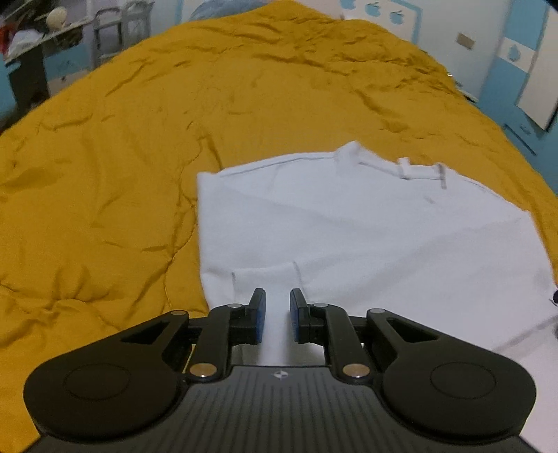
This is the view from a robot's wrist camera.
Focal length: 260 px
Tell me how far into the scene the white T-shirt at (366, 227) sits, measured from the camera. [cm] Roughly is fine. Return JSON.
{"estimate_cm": 25}
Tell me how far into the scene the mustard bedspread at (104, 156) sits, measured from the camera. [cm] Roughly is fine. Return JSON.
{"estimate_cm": 27}
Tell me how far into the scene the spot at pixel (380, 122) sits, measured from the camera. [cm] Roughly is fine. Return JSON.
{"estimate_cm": 43}
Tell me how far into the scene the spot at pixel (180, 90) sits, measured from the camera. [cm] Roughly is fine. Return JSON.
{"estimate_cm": 44}
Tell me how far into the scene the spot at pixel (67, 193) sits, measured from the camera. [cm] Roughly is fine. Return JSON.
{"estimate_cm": 22}
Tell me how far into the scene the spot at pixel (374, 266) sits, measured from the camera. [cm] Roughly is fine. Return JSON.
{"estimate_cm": 21}
